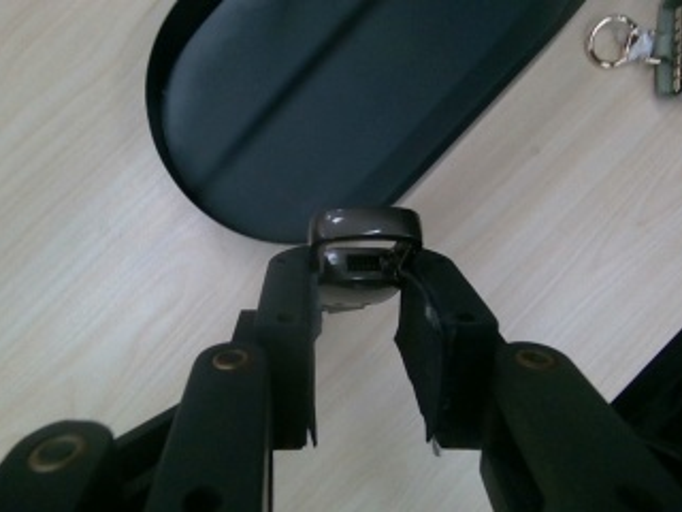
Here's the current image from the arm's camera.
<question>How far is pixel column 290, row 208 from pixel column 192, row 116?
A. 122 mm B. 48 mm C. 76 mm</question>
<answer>C</answer>
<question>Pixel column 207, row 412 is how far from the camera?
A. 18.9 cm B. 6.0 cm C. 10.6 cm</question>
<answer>B</answer>
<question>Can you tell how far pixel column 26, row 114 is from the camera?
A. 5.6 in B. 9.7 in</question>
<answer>B</answer>
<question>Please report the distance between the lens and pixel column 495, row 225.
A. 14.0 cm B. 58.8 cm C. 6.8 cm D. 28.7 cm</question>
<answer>D</answer>
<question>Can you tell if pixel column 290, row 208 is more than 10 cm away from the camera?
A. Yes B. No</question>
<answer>A</answer>
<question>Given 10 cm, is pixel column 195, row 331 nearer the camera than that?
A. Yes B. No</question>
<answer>B</answer>
